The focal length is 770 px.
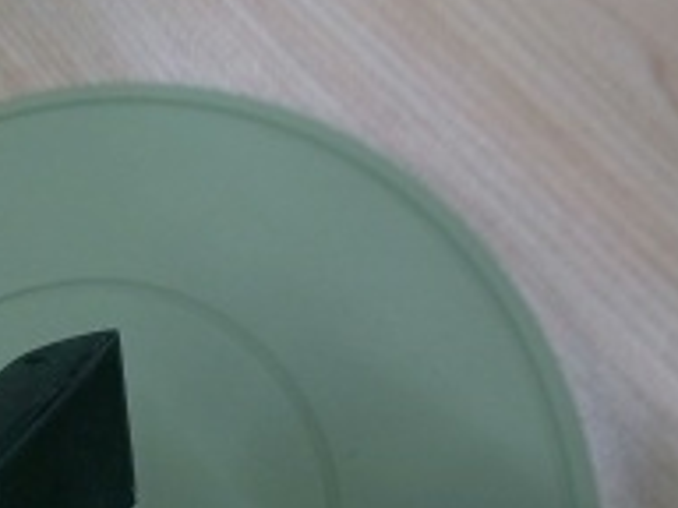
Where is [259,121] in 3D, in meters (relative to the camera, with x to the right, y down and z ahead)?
(-0.014, -0.023, 0.138)

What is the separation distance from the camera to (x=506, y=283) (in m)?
0.12

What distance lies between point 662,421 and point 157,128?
3.97 inches

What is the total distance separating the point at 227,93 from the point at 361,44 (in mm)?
31

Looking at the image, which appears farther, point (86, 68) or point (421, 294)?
point (86, 68)

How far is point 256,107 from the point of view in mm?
140

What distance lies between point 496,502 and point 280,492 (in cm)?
3.2

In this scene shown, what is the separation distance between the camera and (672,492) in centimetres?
12.0

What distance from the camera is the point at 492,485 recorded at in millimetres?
111

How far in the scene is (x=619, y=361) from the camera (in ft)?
0.42

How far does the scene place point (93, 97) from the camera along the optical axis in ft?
0.47

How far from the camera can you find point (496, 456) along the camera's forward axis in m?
0.11

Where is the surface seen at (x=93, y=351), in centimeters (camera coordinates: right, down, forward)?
(-2.6, 1.0, 8.3)

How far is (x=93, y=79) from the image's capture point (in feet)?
0.53

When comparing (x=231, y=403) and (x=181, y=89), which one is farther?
(x=181, y=89)

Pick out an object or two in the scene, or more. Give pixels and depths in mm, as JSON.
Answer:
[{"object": "top plate", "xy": [167, 425], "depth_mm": 120}]

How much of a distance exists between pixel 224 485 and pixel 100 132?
0.218 feet

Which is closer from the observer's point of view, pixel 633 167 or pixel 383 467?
pixel 383 467
